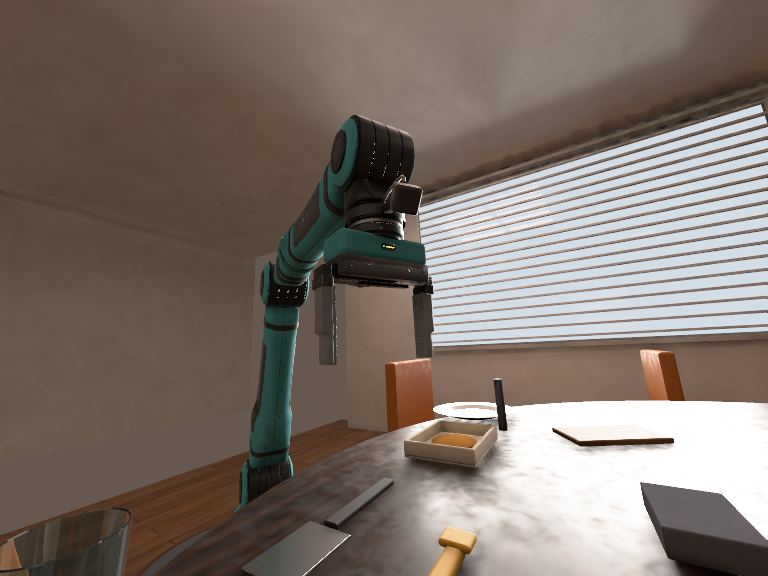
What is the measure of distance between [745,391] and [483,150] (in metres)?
2.91

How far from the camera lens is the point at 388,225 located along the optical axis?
31.7 cm

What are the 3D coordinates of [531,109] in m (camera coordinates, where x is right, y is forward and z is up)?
(1.286, 2.619, 1.556)

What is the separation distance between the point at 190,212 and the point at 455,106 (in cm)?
373.7

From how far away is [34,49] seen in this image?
193.9cm

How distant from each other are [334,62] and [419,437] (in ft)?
8.00

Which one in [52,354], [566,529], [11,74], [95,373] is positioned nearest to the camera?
[566,529]

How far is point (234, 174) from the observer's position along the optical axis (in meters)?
3.37

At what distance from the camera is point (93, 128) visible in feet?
8.58

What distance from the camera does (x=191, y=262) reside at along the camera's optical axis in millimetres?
5172

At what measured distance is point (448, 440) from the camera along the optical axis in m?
0.67

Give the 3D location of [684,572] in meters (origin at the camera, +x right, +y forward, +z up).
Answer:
(0.290, 0.290, -0.274)

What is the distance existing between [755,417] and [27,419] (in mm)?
5791

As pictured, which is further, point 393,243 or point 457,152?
point 457,152

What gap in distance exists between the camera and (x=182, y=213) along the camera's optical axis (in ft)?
13.86

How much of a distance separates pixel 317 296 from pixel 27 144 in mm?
4280

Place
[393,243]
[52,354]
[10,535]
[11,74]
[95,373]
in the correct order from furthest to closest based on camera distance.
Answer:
1. [95,373]
2. [52,354]
3. [11,74]
4. [10,535]
5. [393,243]

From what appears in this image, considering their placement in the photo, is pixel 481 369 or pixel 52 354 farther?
pixel 52 354

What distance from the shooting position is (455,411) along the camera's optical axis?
1.02m

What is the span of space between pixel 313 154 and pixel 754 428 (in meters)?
3.33

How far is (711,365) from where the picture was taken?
7.729ft

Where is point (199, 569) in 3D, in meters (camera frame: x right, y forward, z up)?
(-0.198, 0.323, -0.303)

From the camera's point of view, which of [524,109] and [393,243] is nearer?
[393,243]
